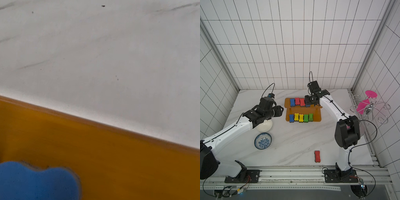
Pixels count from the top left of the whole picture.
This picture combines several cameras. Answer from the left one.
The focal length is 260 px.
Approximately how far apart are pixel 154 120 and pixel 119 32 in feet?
0.31

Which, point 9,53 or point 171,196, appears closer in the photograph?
point 171,196

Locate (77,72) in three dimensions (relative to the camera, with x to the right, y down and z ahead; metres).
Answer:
(-0.026, -0.027, 0.278)

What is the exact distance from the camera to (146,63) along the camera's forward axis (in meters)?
0.28

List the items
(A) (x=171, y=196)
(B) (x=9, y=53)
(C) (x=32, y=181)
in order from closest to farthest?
(C) (x=32, y=181), (A) (x=171, y=196), (B) (x=9, y=53)

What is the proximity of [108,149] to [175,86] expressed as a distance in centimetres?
17.6

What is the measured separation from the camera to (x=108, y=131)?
12.4 cm

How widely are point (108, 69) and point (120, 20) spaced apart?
53mm

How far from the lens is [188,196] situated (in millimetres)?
121

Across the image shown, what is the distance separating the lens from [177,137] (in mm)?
272

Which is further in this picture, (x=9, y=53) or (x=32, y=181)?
(x=9, y=53)

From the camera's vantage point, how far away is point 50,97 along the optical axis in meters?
0.27

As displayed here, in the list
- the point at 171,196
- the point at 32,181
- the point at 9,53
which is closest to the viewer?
the point at 32,181

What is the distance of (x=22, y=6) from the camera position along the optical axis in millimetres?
289

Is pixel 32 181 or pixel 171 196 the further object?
pixel 171 196

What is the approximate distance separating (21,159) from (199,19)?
0.25 m

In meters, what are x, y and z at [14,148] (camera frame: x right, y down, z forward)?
(-0.041, 0.022, 0.120)

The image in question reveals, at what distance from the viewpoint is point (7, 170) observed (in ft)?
0.32

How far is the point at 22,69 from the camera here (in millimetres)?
275

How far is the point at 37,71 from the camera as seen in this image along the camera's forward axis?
27.6cm

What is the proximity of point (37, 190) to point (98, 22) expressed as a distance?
223mm

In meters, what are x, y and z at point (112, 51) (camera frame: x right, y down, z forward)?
(0.010, -0.047, 0.285)
